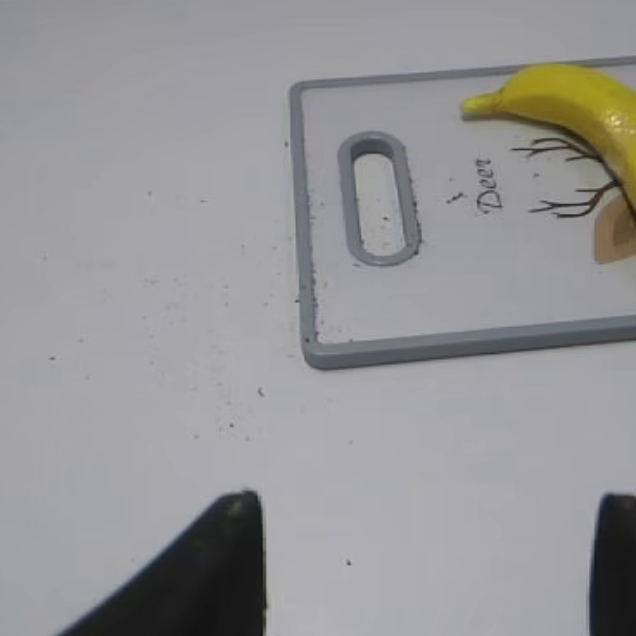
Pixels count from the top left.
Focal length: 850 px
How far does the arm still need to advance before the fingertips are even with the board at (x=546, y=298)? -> 31.0 centimeters.
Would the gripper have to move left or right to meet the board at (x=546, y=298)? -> Right.
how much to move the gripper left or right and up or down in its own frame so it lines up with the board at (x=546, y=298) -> Right by 6.5 centimeters, down by 6.2 centimeters.
